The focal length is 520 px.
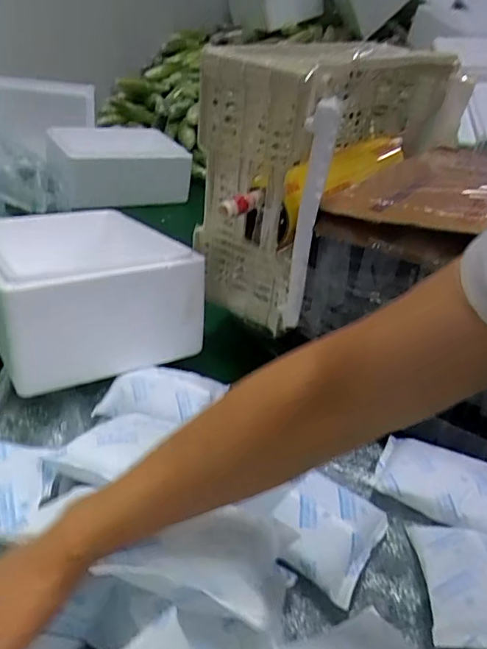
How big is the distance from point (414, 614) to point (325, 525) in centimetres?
11.2

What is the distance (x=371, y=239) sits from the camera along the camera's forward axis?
0.587m

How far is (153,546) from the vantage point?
0.366 m

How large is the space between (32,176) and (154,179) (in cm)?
33.0

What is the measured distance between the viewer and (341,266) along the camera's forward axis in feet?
2.049

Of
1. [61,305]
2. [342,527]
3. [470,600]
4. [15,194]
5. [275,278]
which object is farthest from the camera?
[15,194]

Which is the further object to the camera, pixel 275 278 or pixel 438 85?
pixel 438 85

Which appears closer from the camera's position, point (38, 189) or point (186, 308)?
point (186, 308)

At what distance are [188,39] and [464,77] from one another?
1.641 metres

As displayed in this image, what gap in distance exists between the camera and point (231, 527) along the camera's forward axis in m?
0.397

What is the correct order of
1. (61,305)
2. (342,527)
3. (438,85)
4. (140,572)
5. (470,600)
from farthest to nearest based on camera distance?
(438,85), (61,305), (342,527), (470,600), (140,572)

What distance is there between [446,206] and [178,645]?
0.526 metres

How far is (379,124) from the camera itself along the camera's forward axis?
38.54 inches

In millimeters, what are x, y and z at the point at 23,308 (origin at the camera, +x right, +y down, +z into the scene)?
(-254, -18, 595)

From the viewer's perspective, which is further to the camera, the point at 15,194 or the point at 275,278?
the point at 15,194

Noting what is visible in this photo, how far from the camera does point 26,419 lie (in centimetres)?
64.9

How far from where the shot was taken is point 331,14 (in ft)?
7.168

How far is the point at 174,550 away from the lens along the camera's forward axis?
1.198ft

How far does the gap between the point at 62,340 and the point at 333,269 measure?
1.143ft

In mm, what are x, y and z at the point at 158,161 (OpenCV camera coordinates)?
(-236, -453, 1432)

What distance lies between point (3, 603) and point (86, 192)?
3.924 ft

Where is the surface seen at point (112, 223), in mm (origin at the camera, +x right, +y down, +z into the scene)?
(-218, -169, 860)

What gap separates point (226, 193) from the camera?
2.389 ft
